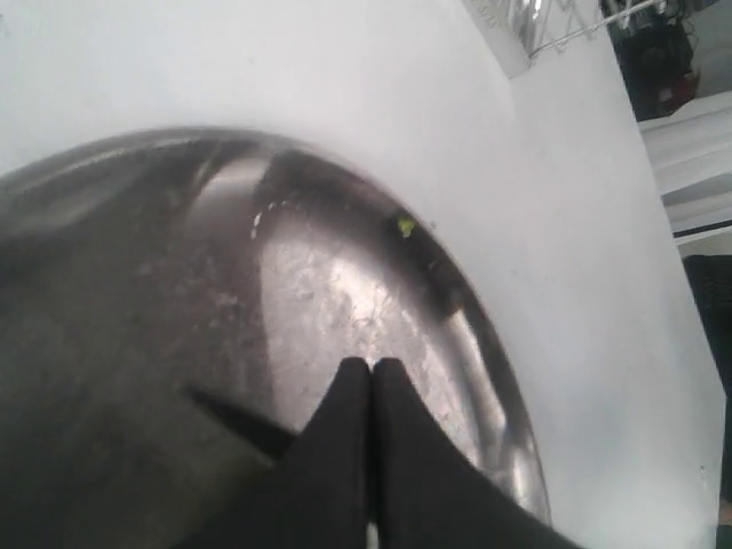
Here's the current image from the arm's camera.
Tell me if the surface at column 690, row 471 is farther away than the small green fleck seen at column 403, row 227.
yes
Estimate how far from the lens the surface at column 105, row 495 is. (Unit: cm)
12.3
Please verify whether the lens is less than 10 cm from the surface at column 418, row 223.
no
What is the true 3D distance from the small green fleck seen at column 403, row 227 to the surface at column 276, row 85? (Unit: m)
0.071
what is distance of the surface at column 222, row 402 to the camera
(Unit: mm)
151
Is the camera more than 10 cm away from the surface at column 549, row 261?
yes
